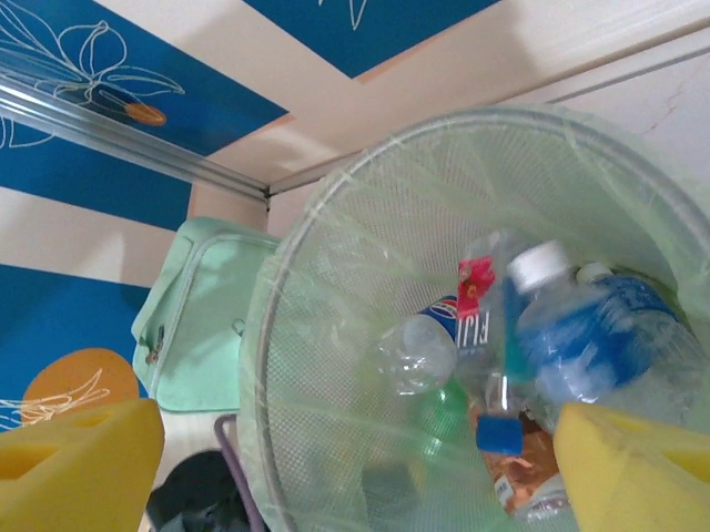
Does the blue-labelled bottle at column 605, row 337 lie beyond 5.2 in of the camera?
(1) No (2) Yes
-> (2)
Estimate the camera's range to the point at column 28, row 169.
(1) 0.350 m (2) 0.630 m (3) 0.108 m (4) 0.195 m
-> (2)
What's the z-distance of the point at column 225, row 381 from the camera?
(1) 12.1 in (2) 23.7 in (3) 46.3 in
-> (2)
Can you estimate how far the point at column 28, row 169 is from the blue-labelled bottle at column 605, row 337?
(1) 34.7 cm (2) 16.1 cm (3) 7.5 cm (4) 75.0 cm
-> (4)
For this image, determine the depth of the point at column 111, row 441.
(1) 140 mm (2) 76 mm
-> (2)
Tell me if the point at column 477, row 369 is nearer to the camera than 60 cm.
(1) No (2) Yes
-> (2)
